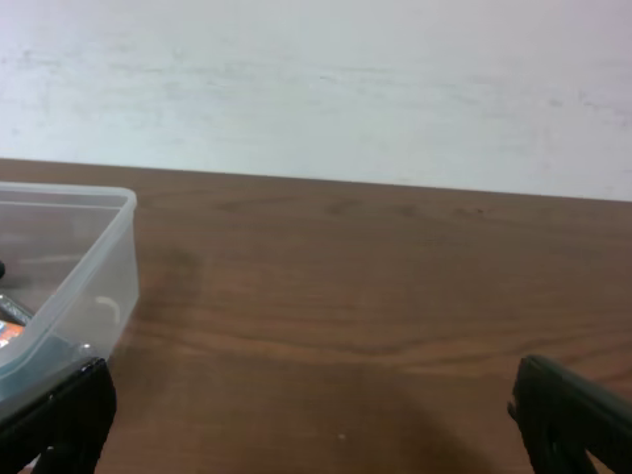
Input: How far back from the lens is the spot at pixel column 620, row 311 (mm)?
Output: Roughly 401 millimeters.
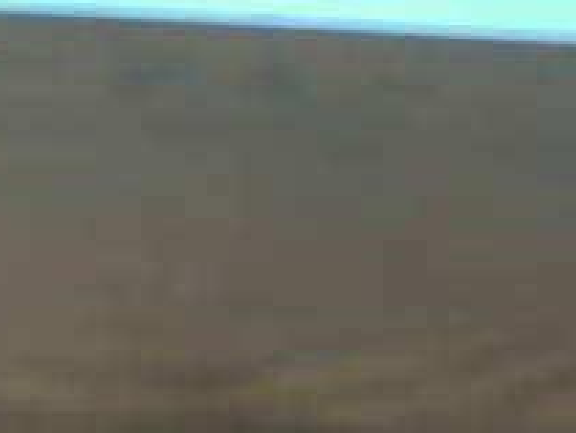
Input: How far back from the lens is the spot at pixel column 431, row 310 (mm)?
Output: Roughly 428 millimeters.
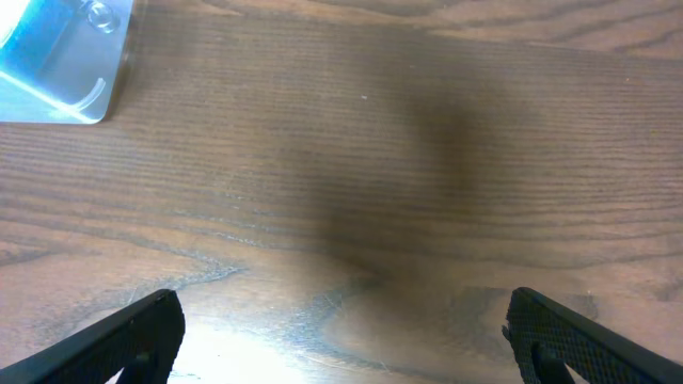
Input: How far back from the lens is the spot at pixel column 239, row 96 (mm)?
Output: Roughly 237 millimeters.
